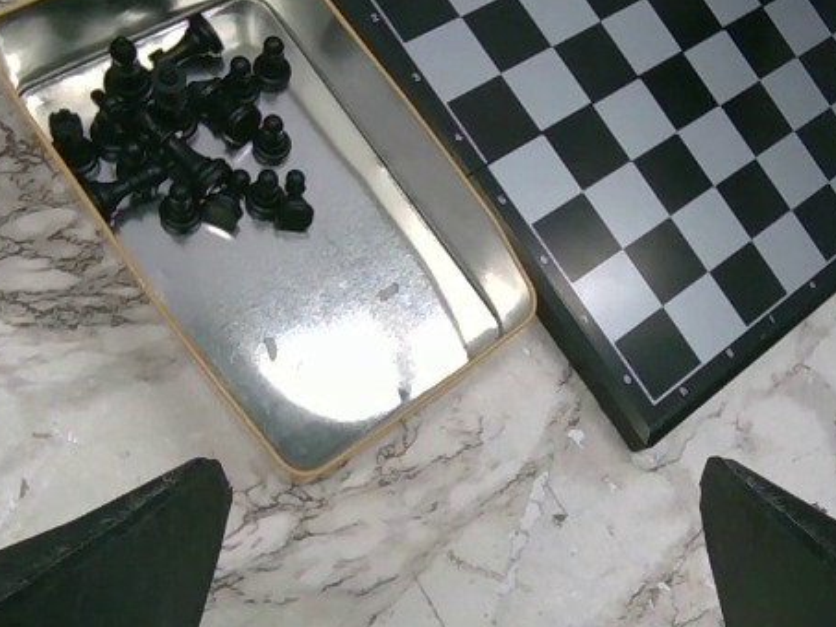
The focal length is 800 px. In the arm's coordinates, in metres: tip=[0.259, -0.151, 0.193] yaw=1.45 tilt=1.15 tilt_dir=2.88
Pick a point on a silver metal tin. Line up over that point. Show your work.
Silver metal tin: pixel (333, 318)
Where the gripper would land: (339, 534)
Offset right in the image ≈ -0.008 m
Offset up in the image ≈ 0.087 m
Image right, in the arm's axes = (cos(yaw), sin(yaw)) = (cos(1.45), sin(1.45)) = (0.121, 0.993)
Image up, in the arm's axes = (-sin(yaw), cos(yaw)) = (-0.993, 0.121)
Move = offset right * image right + offset up * image up = -0.008 * (0.121, 0.993) + 0.087 * (-0.993, 0.121) = (-0.087, 0.003) m
Goal = tip + move = (0.259, -0.151) + (-0.087, 0.003) = (0.172, -0.148) m
Length of the move = sqrt((-0.087)^2 + 0.003^2) = 0.087 m
Lined up before the move (within 0.02 m)? 0.087 >= 0.02, so no
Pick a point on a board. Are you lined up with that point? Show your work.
Board: pixel (663, 83)
Where the gripper would land: (339, 534)
Offset right in the image ≈ 0.142 m
Offset up in the image ≈ 0.217 m
Image right, in the arm's axes = (cos(yaw), sin(yaw)) = (cos(1.45), sin(1.45)) = (0.121, 0.993)
Image up, in the arm's axes = (-sin(yaw), cos(yaw)) = (-0.993, 0.121)
Move = offset right * image right + offset up * image up = 0.142 * (0.121, 0.993) + 0.217 * (-0.993, 0.121) = (-0.198, 0.167) m
Goal = tip + move = (0.259, -0.151) + (-0.198, 0.167) = (0.061, 0.016) m
Length of the move = sqrt((-0.198)^2 + 0.167^2) = 0.259 m
Lined up (within 0.02 m)? 0.259 >= 0.02, so no
